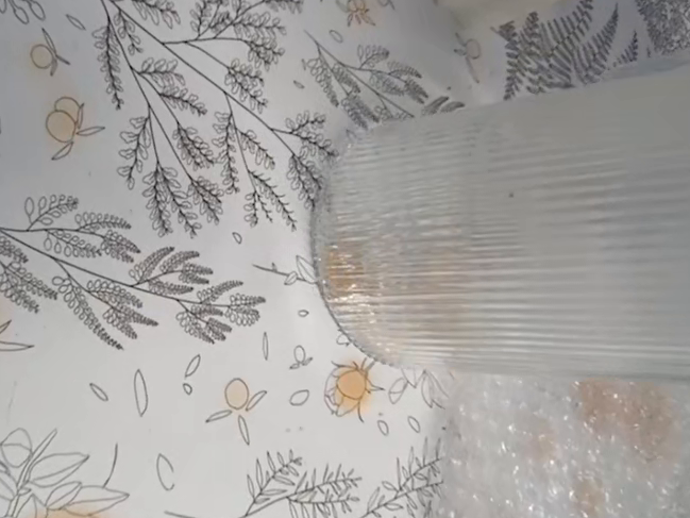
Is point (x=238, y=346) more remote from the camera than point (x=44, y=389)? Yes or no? yes
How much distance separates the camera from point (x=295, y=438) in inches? 9.9 inches
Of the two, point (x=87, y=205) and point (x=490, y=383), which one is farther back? point (x=490, y=383)
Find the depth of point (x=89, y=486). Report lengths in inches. 7.9 inches
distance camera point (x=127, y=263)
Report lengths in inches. 8.4 inches
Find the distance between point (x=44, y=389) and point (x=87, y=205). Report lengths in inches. 2.1 inches
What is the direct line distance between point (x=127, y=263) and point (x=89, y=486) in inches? 2.5 inches
